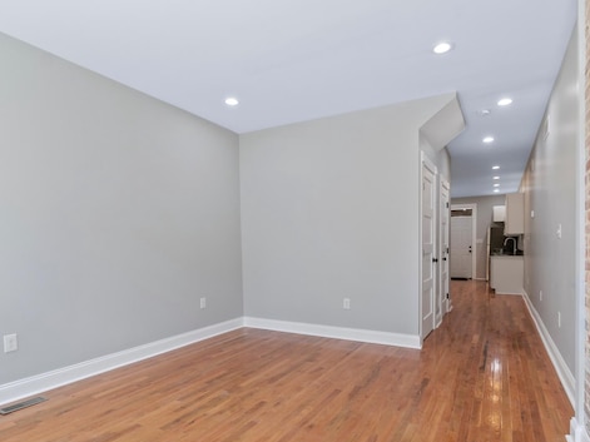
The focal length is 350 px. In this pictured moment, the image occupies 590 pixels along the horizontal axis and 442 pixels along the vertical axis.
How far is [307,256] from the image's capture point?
4322mm

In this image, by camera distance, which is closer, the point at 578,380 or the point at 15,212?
the point at 578,380

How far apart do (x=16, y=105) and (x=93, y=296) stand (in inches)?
61.1

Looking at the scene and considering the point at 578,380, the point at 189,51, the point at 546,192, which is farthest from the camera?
the point at 546,192

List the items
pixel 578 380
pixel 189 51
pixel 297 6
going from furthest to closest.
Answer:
pixel 189 51 > pixel 297 6 > pixel 578 380

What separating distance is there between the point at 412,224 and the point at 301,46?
2.05 m

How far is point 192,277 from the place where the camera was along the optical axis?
3968 millimetres

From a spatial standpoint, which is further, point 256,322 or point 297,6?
point 256,322

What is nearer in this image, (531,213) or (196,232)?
(196,232)

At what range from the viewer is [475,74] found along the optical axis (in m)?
3.11

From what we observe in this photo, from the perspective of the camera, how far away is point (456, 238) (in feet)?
33.7

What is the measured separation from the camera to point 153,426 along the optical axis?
2.14m

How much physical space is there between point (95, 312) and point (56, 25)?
7.15 feet

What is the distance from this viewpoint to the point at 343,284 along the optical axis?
406cm

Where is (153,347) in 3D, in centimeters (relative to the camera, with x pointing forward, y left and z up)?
(347, 141, -127)

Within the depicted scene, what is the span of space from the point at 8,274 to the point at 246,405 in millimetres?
1914

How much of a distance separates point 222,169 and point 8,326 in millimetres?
2695

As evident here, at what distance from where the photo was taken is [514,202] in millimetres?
6619

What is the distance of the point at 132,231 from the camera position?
336 centimetres

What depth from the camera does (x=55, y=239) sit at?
2.78 metres

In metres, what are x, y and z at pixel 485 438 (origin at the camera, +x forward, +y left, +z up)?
(1.92, -1.08, -1.24)

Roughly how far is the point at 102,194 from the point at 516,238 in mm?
8319

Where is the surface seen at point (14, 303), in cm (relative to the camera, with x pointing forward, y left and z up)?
(253, 201, -60)
